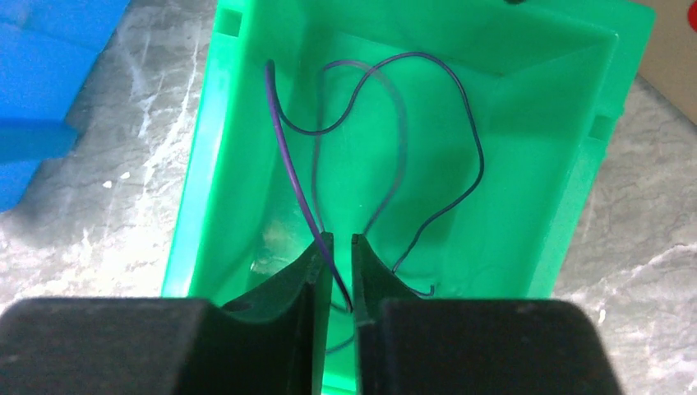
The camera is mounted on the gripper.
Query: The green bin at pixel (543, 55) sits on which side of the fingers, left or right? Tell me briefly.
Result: Right, no doubt.
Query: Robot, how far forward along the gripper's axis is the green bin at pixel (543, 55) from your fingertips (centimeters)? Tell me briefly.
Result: Approx. 3.9 centimetres.
